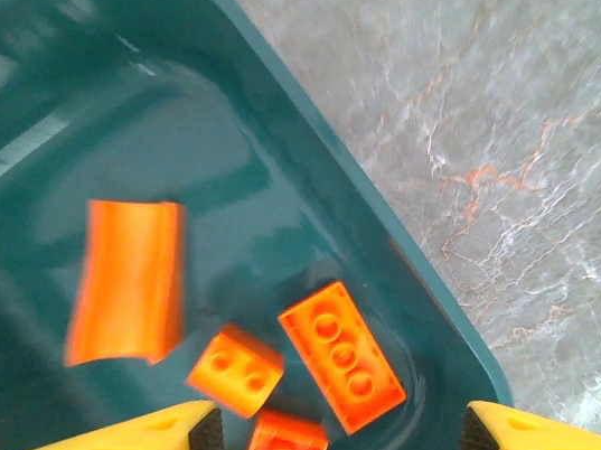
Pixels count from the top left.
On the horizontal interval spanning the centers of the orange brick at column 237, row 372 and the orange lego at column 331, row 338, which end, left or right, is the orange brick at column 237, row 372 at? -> Left
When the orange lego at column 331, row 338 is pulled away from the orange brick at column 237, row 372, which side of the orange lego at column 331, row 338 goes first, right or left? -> Right
